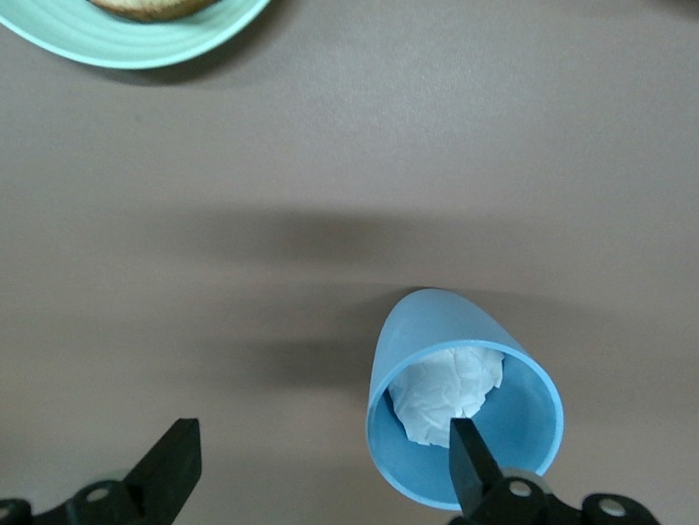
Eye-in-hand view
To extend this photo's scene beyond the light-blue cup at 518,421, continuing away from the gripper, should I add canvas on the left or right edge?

right

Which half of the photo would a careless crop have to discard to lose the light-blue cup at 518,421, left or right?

right

